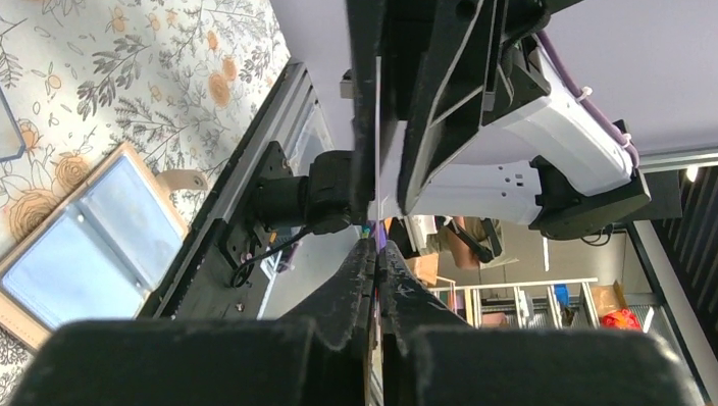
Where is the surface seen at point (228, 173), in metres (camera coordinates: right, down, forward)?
(-0.149, -0.034, 0.511)

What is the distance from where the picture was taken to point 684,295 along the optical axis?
400.3 cm

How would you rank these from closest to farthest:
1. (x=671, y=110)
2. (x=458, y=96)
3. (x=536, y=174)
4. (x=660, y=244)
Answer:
(x=458, y=96)
(x=536, y=174)
(x=671, y=110)
(x=660, y=244)

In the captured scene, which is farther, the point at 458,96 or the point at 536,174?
the point at 536,174

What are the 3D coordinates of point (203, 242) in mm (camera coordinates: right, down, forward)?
(-157, 39, 454)

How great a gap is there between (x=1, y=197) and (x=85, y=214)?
5.1 centimetres

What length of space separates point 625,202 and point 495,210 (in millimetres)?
130

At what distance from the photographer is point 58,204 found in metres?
0.307

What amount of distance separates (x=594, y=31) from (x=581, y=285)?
4.223 meters

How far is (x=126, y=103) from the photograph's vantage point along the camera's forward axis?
1.227 feet

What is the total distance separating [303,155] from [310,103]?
109 mm

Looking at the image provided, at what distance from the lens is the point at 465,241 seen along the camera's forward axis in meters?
1.528

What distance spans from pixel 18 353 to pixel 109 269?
75 mm

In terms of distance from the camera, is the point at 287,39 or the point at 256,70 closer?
the point at 256,70

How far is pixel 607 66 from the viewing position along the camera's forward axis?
26.67 inches

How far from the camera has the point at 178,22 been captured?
1.476 feet

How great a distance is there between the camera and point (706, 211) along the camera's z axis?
3581 millimetres

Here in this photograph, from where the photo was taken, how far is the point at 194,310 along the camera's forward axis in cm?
42.4

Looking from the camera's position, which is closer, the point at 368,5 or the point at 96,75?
the point at 368,5

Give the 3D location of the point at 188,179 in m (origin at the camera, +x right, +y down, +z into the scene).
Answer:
(-0.163, -0.023, 0.428)

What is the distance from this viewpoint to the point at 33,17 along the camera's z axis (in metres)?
0.303

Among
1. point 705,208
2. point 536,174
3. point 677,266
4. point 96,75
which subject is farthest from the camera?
point 677,266

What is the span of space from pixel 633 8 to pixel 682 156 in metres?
0.323
